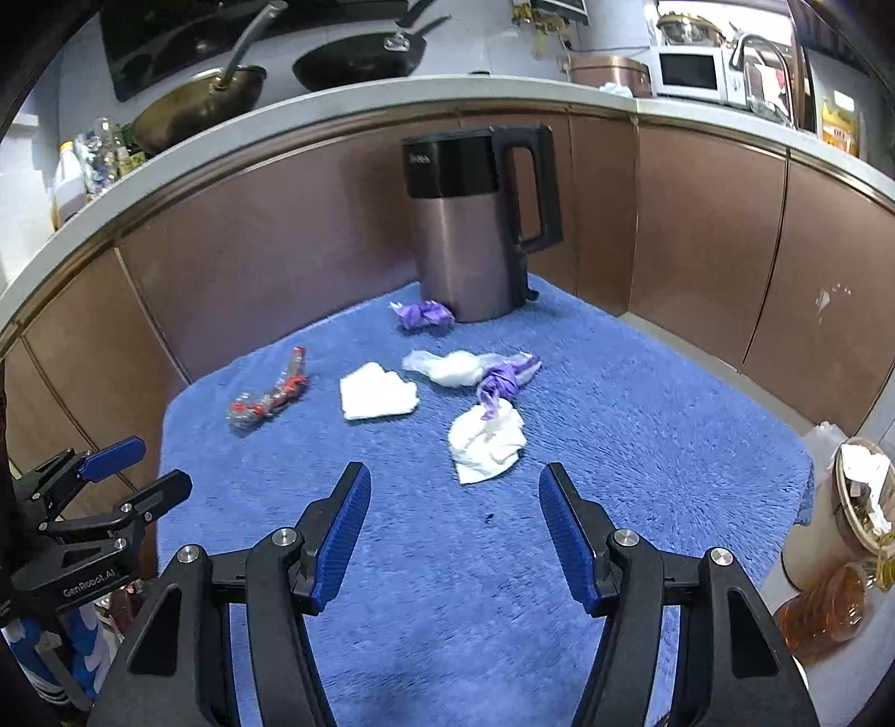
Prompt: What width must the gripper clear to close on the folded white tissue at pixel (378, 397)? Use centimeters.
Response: About 7.8 centimeters.

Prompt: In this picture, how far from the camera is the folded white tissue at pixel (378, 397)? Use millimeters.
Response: About 330 millimeters.

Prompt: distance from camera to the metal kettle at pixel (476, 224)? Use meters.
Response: About 0.363 meters.

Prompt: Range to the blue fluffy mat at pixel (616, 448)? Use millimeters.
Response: About 259 millimeters.

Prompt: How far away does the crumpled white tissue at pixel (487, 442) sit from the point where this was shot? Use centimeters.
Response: About 26.2 centimeters.

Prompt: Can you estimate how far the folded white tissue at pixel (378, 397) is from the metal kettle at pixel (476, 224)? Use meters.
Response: About 0.220 meters.

